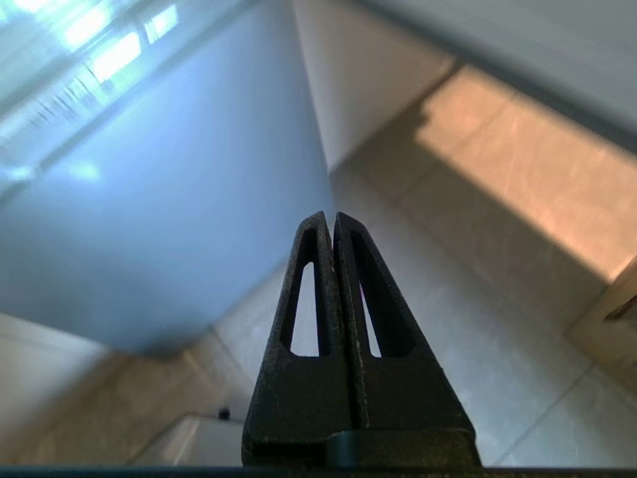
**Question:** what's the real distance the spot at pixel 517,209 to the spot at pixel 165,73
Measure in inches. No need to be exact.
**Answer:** Roughly 37 inches in a straight line.

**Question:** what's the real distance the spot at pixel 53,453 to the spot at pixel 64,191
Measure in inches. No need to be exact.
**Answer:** Roughly 35 inches in a straight line.

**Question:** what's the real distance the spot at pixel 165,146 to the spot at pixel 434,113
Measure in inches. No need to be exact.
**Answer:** Roughly 36 inches in a straight line.

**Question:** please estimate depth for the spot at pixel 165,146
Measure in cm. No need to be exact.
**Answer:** It's about 60 centimetres away.

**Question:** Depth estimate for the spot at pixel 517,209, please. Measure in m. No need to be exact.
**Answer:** Looks like 1.13 metres.

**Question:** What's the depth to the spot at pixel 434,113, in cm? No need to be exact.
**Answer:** Roughly 128 centimetres.

